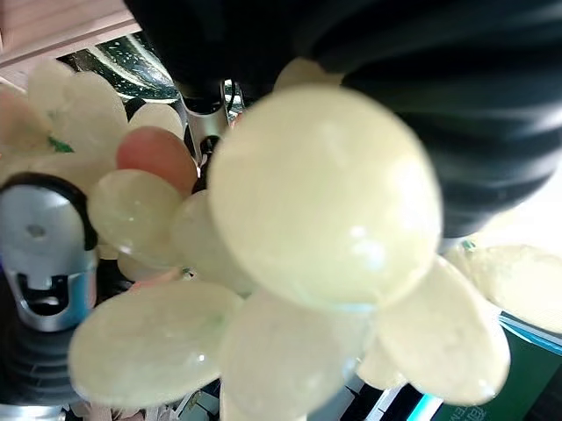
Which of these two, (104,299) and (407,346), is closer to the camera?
(407,346)

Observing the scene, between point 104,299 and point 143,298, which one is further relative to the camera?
point 104,299

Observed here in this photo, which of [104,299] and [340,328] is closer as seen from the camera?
[340,328]

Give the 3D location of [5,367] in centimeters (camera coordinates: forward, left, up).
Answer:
(10.5, 10.8, -5.4)

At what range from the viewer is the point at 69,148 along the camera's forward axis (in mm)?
109

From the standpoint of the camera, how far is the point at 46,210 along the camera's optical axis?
0.266 ft

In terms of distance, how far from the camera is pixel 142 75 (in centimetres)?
24.0

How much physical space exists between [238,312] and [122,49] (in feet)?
0.831

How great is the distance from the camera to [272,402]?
2.64 inches

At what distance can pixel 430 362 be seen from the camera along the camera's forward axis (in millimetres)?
66

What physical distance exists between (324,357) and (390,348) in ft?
0.058

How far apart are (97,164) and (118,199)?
0.106 ft

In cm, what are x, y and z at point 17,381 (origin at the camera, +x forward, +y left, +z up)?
(10.6, 10.5, -6.1)

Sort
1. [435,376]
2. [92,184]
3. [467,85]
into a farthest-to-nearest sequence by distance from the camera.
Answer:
1. [92,184]
2. [435,376]
3. [467,85]

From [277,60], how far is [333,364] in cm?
7.4

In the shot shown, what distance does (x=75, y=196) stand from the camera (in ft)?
0.270

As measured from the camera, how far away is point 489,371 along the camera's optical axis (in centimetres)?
6.7

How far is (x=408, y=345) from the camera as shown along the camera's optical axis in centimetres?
6.7

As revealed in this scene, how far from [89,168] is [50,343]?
0.067 m

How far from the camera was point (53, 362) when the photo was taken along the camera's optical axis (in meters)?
0.105

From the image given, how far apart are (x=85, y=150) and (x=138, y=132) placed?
0.026 meters

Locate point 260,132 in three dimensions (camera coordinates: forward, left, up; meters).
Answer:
(0.051, 0.005, 0.018)

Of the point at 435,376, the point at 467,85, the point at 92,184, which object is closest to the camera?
the point at 467,85
